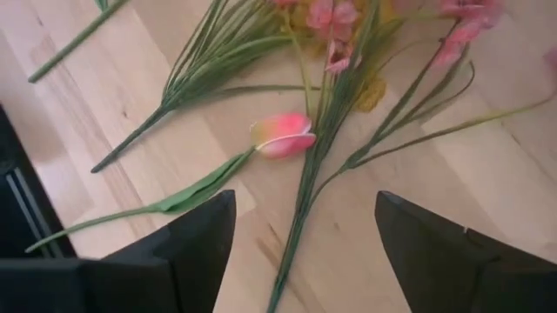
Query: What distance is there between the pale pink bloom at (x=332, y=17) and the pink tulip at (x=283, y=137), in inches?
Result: 3.5 inches.
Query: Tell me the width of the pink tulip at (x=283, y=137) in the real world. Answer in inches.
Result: 1.2 inches.
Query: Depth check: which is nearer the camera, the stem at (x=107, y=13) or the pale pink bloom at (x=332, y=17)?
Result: The pale pink bloom.
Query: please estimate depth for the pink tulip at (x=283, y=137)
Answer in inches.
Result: 7.8 inches.
